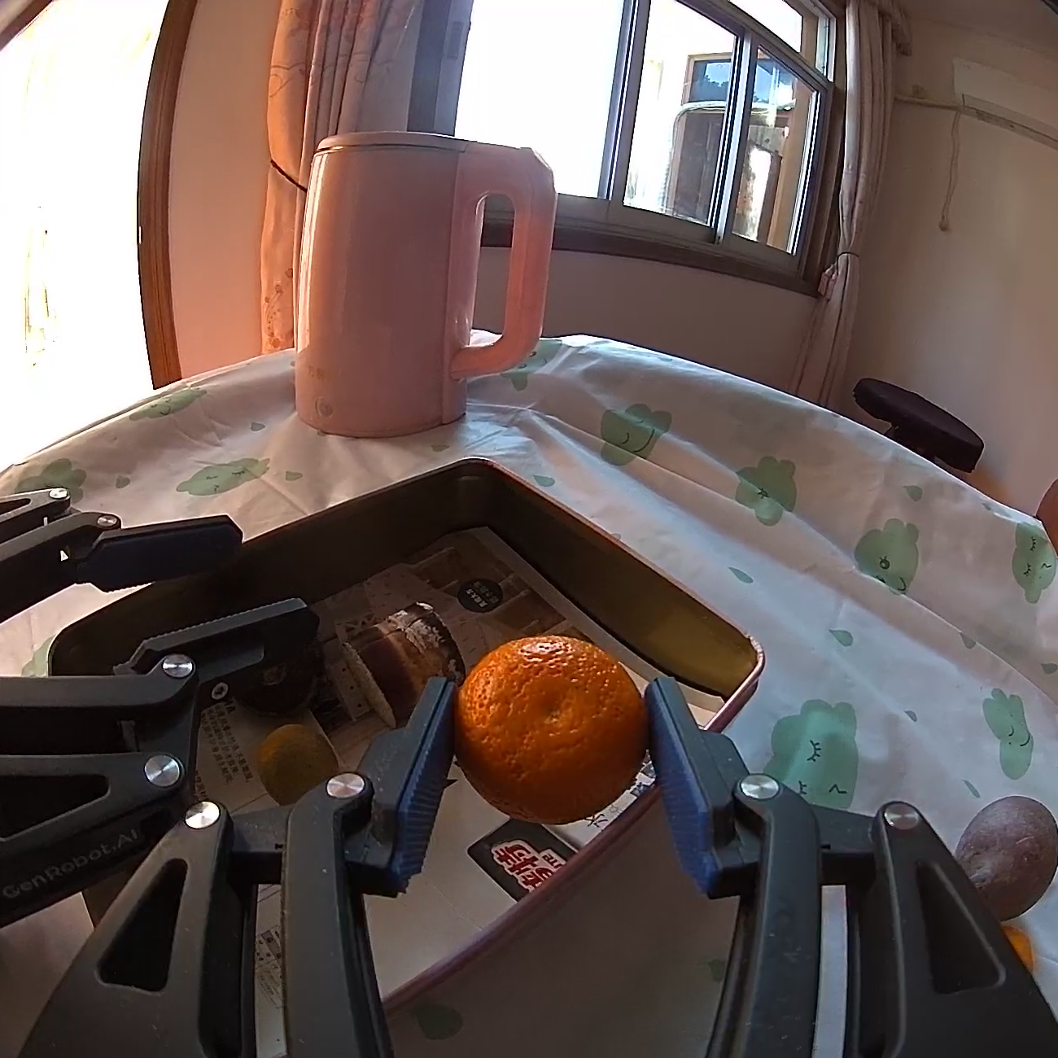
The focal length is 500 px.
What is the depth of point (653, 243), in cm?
120.4
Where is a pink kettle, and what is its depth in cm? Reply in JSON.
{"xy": [386, 361], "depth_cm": 30.2}
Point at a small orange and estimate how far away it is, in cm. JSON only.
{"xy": [553, 729], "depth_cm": 9.9}
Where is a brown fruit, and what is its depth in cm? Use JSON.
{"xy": [295, 758], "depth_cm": 12.1}
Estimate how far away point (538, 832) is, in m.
0.133
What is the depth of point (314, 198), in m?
0.242
